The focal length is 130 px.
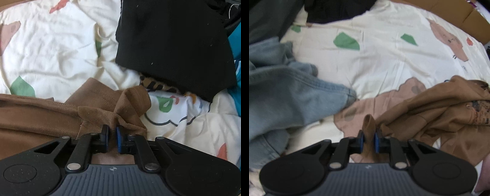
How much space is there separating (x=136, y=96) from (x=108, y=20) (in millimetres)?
220

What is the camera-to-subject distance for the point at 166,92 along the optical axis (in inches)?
8.79

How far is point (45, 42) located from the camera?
247 millimetres

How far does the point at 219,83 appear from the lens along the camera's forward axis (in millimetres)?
215

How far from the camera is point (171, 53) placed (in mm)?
193

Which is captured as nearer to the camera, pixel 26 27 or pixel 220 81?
pixel 220 81

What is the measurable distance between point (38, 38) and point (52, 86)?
0.150m

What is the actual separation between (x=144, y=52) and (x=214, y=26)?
0.210m

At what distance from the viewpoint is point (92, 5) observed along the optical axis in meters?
0.296

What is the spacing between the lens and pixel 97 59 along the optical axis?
0.236 metres

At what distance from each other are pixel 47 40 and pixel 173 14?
27.2 centimetres

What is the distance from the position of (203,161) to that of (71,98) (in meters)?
0.178

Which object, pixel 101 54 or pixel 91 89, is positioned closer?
pixel 91 89

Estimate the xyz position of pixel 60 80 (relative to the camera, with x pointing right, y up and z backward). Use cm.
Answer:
(-10.6, 3.1, -21.8)

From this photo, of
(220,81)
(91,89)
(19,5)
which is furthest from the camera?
(19,5)

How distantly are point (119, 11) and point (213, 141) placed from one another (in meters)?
0.374

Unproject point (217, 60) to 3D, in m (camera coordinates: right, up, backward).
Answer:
(0.201, 0.076, -0.209)

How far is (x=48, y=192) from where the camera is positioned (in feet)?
0.117

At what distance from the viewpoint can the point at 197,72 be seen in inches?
7.98

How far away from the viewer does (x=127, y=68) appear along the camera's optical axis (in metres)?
0.226

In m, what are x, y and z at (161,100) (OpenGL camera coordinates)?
(0.070, -0.005, -0.220)

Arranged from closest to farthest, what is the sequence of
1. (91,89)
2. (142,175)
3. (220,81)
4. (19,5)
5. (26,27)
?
(142,175) → (91,89) → (220,81) → (26,27) → (19,5)

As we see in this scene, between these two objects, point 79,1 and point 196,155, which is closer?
point 196,155
